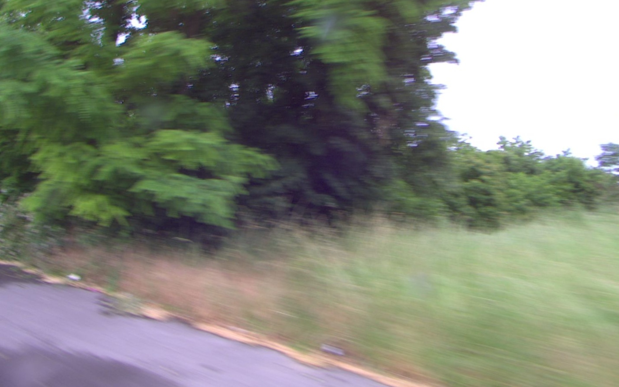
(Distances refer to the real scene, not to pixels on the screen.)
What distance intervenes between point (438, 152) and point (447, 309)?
15.2ft

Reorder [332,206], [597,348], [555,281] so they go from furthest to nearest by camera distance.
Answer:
[332,206] → [555,281] → [597,348]

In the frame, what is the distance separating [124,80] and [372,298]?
4252mm

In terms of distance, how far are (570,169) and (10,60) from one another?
1975 centimetres

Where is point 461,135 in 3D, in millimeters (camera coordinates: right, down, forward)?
(3023, -1095, 8942)

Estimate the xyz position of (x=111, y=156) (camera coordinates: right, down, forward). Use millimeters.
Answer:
(-2501, -448, 5278)

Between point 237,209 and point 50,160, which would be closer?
point 50,160

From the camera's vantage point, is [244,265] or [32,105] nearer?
[32,105]

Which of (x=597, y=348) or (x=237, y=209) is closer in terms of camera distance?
(x=597, y=348)

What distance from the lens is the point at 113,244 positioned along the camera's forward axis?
6257mm

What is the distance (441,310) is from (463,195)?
1096 centimetres

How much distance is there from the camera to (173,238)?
6.80m

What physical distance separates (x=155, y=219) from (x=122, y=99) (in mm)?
2107

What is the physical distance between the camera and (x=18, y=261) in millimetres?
6520

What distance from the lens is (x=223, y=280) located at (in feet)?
17.5

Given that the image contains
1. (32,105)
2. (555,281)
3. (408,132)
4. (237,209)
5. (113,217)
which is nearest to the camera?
(32,105)

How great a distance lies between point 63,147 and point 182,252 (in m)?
2.29

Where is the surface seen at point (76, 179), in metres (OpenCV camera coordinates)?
(-3.21, -0.18, 5.73)

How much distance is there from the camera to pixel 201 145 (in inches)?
219

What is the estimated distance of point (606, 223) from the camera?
31.2 feet

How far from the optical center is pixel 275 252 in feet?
22.8

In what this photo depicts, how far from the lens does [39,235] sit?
6.53m

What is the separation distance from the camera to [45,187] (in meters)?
6.49
